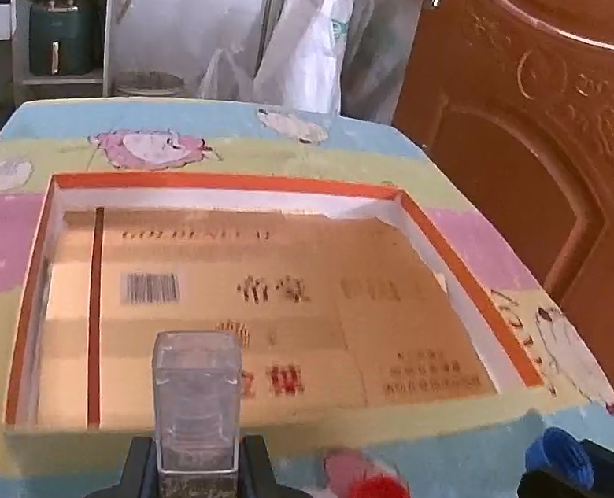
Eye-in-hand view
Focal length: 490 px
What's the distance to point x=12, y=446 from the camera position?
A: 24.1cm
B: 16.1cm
B

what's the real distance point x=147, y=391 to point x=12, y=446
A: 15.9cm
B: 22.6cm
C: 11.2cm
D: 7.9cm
D

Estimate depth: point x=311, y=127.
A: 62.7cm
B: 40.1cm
A

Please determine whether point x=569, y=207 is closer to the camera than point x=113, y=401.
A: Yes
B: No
B

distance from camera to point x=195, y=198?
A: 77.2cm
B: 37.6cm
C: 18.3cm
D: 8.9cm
B

